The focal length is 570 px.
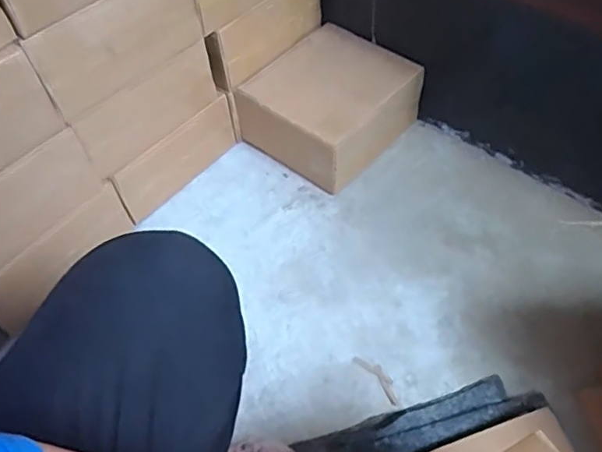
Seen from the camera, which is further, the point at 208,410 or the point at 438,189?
the point at 438,189

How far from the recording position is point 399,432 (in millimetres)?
732

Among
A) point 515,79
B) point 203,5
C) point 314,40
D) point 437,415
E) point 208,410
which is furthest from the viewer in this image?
point 314,40

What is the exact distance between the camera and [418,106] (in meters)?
1.091

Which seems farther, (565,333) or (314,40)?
(314,40)

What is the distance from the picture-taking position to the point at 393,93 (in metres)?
1.005

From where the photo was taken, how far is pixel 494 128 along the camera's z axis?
3.443ft

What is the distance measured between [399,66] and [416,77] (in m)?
0.036

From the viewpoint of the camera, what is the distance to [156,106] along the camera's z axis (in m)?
0.923

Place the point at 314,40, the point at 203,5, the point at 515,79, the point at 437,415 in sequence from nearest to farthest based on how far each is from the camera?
1. the point at 437,415
2. the point at 203,5
3. the point at 515,79
4. the point at 314,40

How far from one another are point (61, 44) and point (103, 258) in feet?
1.468

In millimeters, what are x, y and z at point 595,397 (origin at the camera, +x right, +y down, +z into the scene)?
(397, 230, 754)

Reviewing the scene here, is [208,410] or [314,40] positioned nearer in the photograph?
[208,410]

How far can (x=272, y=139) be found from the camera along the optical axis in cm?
104.3

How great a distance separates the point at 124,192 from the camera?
3.129ft

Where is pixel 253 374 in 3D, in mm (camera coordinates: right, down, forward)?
(-70, 219, 839)

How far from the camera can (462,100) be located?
1.054 meters

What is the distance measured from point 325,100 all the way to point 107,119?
367 millimetres

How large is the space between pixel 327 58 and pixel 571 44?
41.2 cm

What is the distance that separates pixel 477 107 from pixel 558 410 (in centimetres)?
54.8

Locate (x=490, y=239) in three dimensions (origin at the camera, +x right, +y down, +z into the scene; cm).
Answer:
(31.7, 2.3, 94.8)

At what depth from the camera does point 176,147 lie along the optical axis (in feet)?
3.274

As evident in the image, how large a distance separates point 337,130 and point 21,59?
0.478 metres
